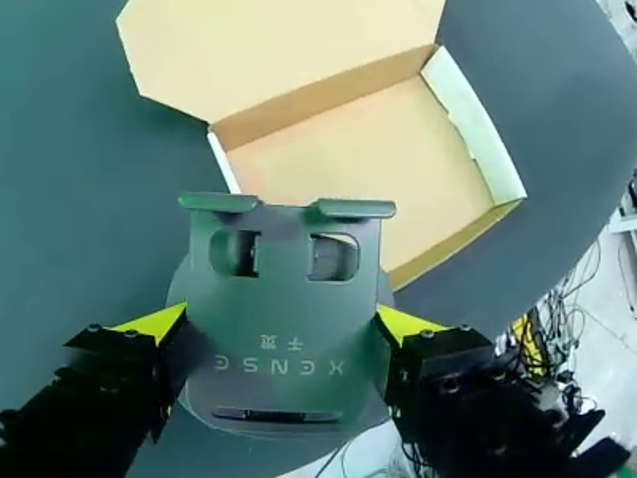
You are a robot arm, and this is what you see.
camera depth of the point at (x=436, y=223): 9.9 inches
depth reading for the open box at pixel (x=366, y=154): 9.8 inches
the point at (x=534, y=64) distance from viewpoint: 11.0 inches
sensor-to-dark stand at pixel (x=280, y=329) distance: 3.7 inches
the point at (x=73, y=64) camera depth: 8.9 inches
